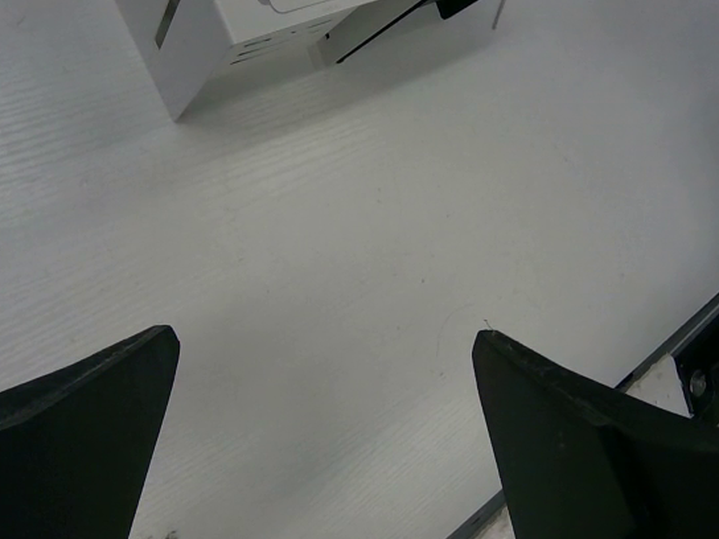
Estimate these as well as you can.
Operator: Estimate the camera's range to the surface at x=262, y=83. (in centimetres)
Robot: 31.8 centimetres.
Operator: Estimate the camera's range to the surface at x=676, y=15. (in centimetres)
Robot: 52.4 centimetres.
Operator: Estimate the camera's range to the surface at x=510, y=108. (in centimetres)
Robot: 41.9 centimetres.
